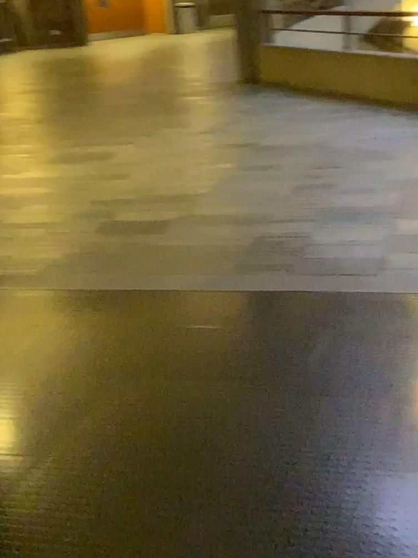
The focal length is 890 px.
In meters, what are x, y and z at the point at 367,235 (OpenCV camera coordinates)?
(0.87, -0.24, 4.83)

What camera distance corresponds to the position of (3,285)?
4.58 m

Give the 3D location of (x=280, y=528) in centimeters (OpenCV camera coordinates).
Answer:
(18, 62, 229)

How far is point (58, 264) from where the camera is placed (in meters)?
4.81

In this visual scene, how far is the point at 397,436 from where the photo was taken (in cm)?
268

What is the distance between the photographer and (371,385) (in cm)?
304

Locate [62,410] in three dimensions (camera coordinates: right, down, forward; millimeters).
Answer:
(-481, 431, 3042)

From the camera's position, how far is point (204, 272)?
453 centimetres

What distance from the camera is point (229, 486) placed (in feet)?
8.20

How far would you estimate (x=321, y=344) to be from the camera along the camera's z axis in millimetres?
3479

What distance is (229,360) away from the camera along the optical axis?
134 inches

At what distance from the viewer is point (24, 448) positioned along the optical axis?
9.21ft
